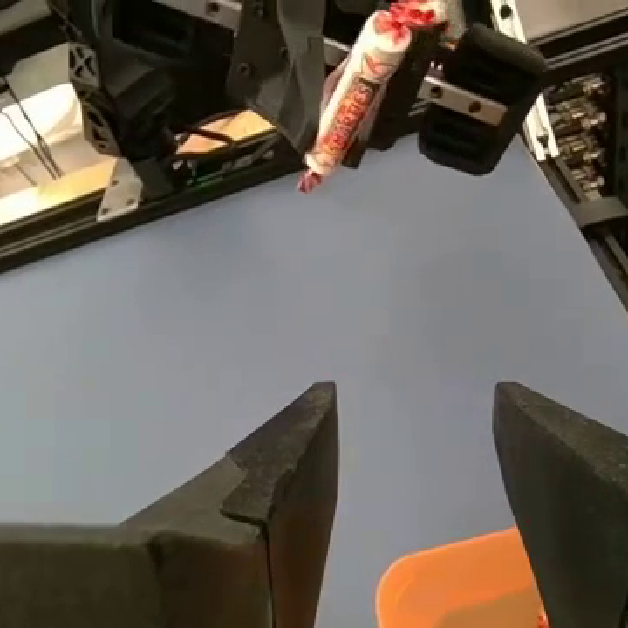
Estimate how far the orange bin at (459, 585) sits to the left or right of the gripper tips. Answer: Right 3.3 cm.
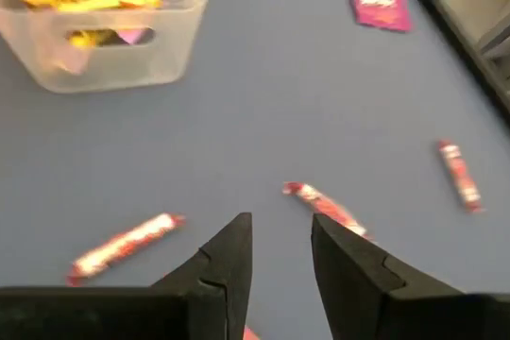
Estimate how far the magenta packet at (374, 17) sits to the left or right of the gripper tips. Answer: Right 14.9 cm.
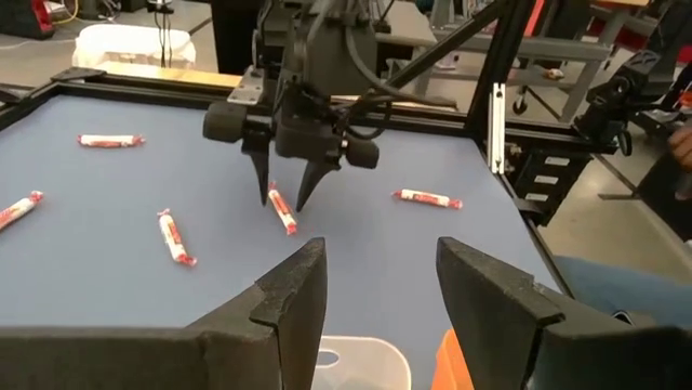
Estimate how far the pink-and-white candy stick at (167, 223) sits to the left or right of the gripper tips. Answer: Left 20.3 cm.
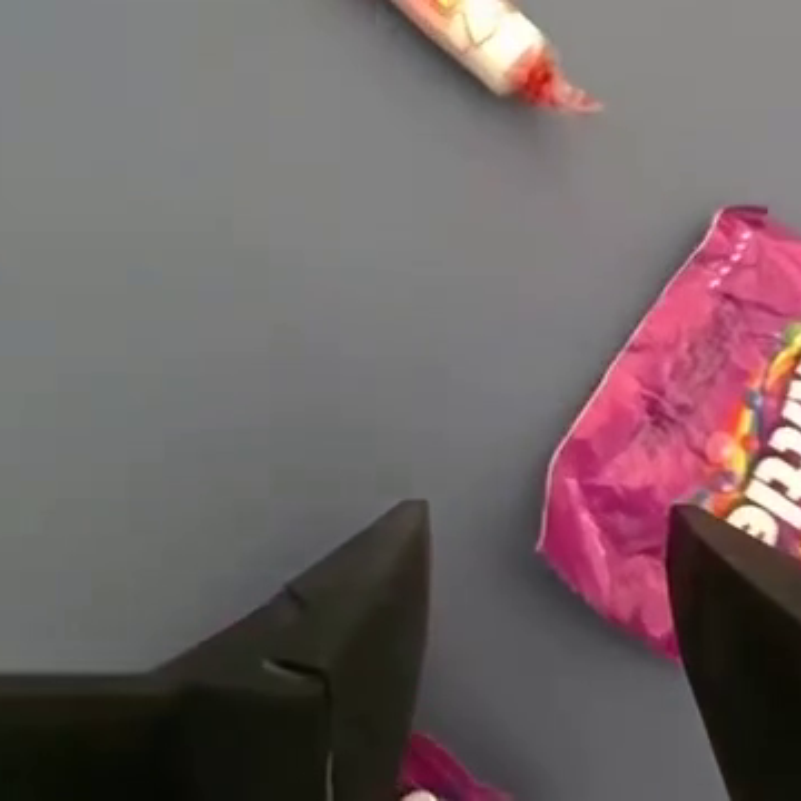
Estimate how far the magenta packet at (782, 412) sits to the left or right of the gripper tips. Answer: Right 4.5 cm.
